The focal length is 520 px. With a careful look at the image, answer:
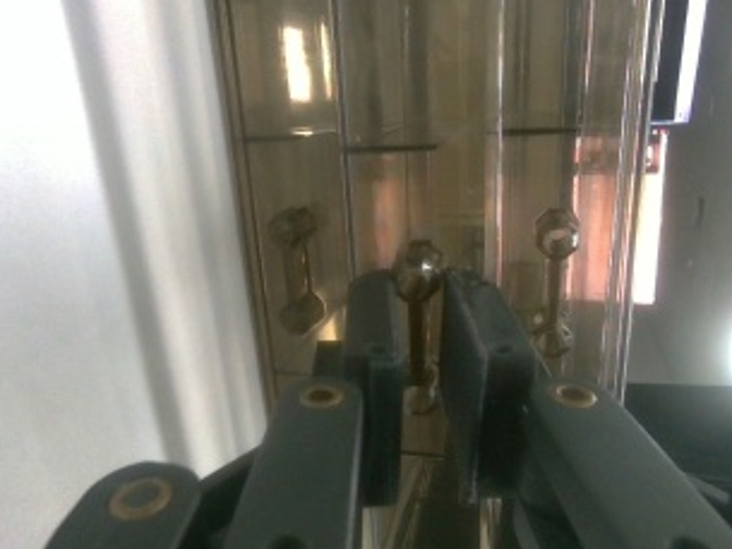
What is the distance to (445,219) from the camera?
128 millimetres

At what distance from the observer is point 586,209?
124 mm

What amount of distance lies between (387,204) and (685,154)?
2552 mm

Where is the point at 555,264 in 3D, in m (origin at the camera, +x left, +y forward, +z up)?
(-0.046, 0.125, 0.002)

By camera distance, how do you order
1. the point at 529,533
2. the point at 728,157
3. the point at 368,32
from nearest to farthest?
the point at 529,533
the point at 368,32
the point at 728,157

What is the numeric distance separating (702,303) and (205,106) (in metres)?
2.61

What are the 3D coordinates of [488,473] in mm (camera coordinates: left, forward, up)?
(-18, 78, -30)

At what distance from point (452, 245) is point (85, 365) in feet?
0.27

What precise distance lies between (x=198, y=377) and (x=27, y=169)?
0.07 m

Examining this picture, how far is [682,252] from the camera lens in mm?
2275

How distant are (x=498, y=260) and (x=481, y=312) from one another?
0.142 feet

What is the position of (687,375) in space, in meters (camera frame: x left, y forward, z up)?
(-1.291, 2.066, -0.405)

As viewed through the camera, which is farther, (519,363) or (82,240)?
(82,240)

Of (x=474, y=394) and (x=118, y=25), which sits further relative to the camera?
(x=118, y=25)

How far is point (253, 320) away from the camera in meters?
0.16

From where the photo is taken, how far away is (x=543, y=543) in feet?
0.20

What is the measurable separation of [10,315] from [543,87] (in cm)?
11.7

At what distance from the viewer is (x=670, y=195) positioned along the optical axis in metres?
2.27

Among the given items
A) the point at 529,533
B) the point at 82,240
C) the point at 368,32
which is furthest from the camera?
the point at 368,32

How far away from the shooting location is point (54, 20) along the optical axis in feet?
0.31

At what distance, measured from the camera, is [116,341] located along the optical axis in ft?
0.36

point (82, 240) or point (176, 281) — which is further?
point (176, 281)

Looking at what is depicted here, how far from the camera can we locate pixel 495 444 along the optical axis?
0.08m
